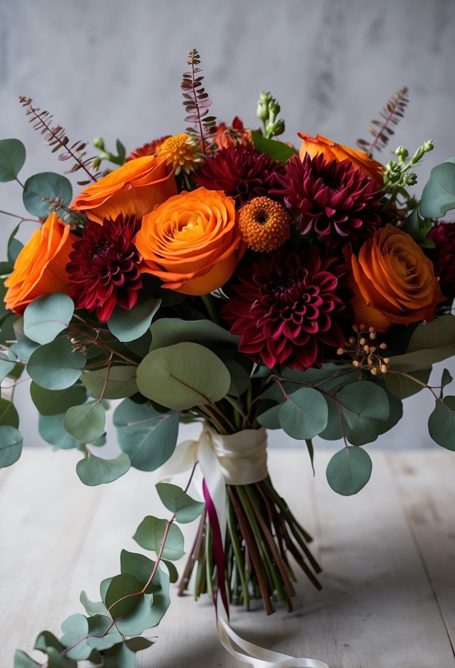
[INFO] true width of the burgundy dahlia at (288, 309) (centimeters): 9.2
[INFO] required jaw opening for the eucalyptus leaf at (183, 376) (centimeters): 4.9
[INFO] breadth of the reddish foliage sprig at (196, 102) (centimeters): 2.0
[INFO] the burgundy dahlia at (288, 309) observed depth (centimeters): 66.7
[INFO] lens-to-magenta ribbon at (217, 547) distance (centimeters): 79.1
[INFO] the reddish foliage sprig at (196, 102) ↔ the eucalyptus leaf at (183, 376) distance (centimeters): 20.2
